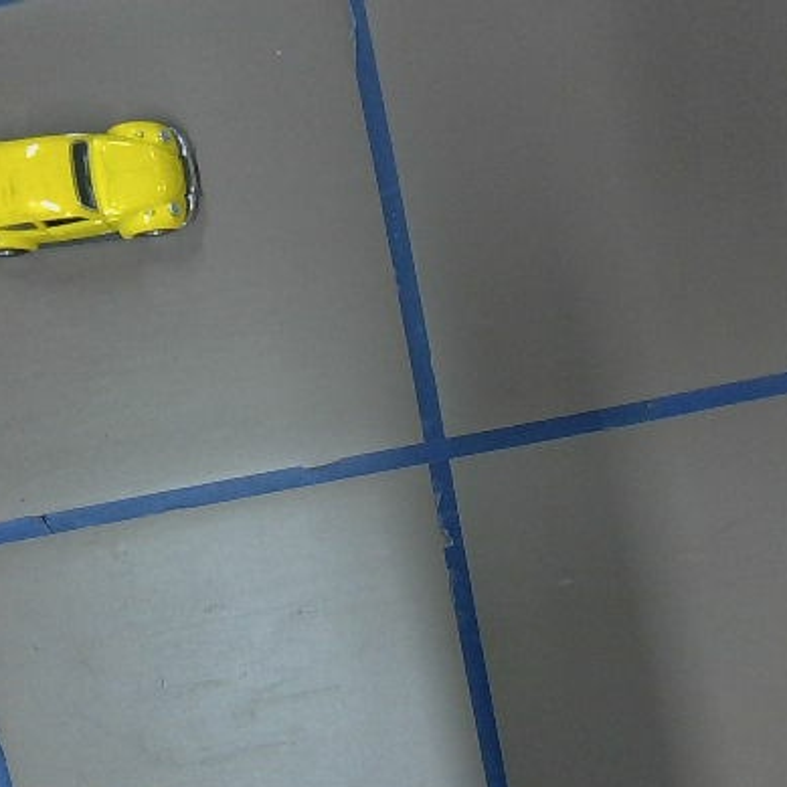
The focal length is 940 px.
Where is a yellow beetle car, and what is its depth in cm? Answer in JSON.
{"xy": [19, 197], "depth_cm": 40.5}
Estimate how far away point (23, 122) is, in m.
0.430
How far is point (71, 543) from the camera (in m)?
0.452
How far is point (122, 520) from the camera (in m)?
0.451
